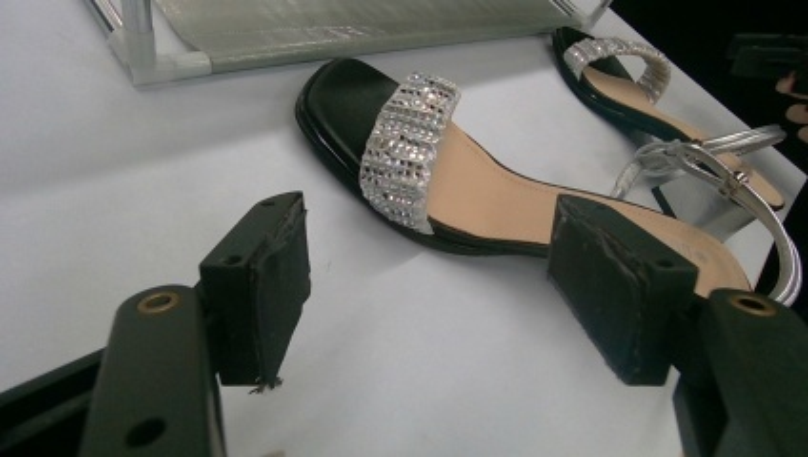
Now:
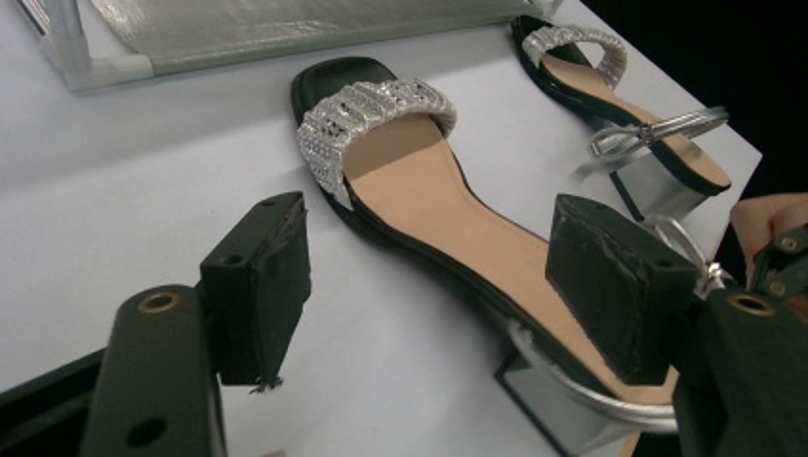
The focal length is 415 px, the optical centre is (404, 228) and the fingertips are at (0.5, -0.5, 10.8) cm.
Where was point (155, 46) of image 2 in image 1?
[214, 44]
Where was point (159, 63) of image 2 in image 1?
[217, 61]
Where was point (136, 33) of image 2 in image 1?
[196, 31]
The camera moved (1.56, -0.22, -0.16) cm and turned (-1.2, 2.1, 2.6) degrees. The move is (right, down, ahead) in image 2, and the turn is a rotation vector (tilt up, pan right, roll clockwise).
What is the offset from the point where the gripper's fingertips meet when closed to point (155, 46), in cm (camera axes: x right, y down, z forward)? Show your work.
Match in image 1: (214, 44)
Lens distortion: small
With the camera's turn undone = (214, 44) rotated by (1.2, -2.1, -2.6) degrees = (185, 39)
Shift in x = 185 − 155 = 30 px
Pixels from centre = 185 − 404 = -219 px
Depth = (focal length × move right − pixels from centre × move ahead) / shift = (415 × 1.56 − (-219) × (-0.16)) / 30 = (647.4 − 35.04) / 30 = 612.36 / 30 = 20.4 cm
Right of the camera ≈ -12.4 cm
Down from the camera ≈ -9.1 cm
Offset = (right, down, depth) − fingertips = (-12.4, -9.1, 20.4) − (0.5, -0.5, 10.8) = (-12.9, -8.6, 9.6) cm
Would the fingertips close on that exact spot? no
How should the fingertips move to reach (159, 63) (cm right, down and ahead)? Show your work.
Match in image 1: (217, 61)
Lens distortion: small
With the camera's turn undone = (217, 61) rotated by (1.2, -2.1, -2.6) degrees = (189, 57)
Shift in x = 189 − 159 = 30 px
Pixels from centre = 189 − 404 = -215 px
Depth = (focal length × move right − pixels from centre × move ahead) / shift = (415 × 1.56 − (-215) × (-0.16)) / 30 = (647.4 − 34.4) / 30 = 613 / 30 = 20.4 cm
Right of the camera ≈ -12.2 cm
Down from the camera ≈ -8.2 cm
Offset = (right, down, depth) − fingertips = (-12.2, -8.2, 20.4) − (0.5, -0.5, 10.8) = (-12.7, -7.7, 9.6) cm
Would the fingertips close on that exact spot? no
